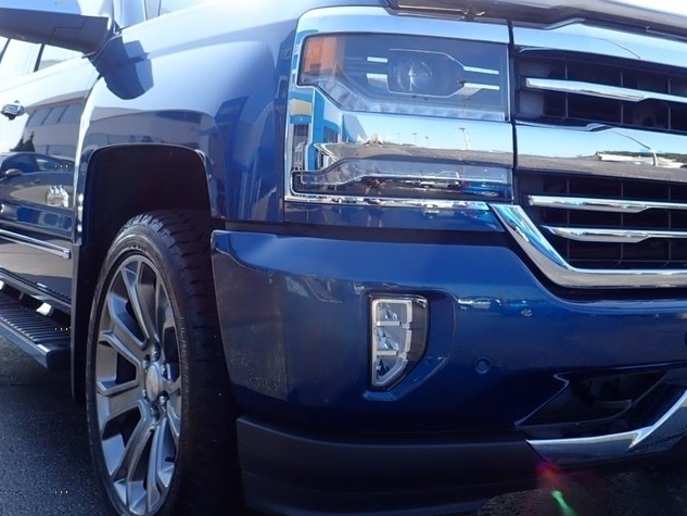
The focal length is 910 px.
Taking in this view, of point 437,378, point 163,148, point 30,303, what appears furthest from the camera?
point 30,303

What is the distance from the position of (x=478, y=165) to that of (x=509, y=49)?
0.29 metres

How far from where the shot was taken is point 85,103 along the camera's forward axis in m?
2.95

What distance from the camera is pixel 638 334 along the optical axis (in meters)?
1.91

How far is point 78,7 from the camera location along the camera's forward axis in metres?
2.85

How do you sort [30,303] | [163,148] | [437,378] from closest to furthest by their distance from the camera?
[437,378], [163,148], [30,303]

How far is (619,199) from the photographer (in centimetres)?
200

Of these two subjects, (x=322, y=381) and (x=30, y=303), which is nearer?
(x=322, y=381)

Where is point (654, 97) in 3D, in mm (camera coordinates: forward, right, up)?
(2057, 723, 372)

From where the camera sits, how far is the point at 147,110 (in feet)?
7.98

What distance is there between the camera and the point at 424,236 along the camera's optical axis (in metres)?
1.84

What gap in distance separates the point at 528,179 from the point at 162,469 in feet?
3.86

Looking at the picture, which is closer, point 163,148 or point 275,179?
point 275,179

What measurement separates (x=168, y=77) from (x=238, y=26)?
30 cm

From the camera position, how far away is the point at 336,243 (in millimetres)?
1826

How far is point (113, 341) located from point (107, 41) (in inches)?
39.0

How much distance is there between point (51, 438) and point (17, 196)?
999 mm

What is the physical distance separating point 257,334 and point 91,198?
3.62 ft

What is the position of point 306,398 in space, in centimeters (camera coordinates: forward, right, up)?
(187, -7, -28)

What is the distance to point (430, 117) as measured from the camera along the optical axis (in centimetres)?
187

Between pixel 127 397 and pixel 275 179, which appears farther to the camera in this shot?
pixel 127 397

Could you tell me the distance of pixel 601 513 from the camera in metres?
2.77

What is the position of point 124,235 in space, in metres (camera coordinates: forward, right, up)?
(2.51, -0.59, 0.06)
